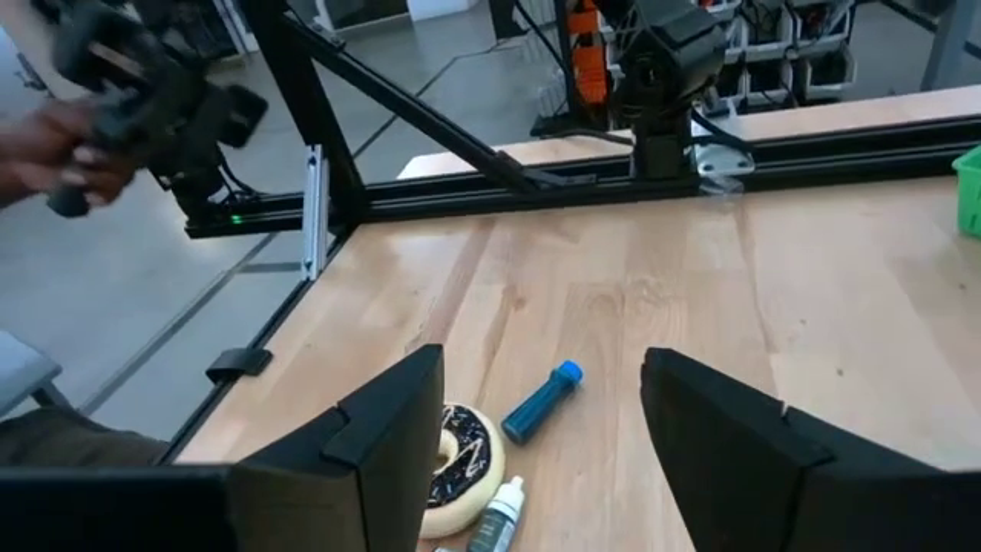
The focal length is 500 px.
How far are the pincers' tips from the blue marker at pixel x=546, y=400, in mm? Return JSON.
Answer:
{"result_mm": 215}
